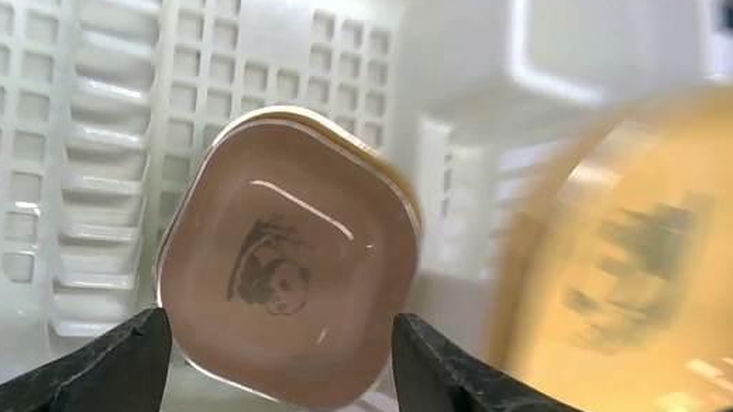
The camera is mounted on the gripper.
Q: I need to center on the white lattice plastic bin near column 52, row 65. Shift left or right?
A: Left.
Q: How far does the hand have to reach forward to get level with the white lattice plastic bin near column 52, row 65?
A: 0.192 m.
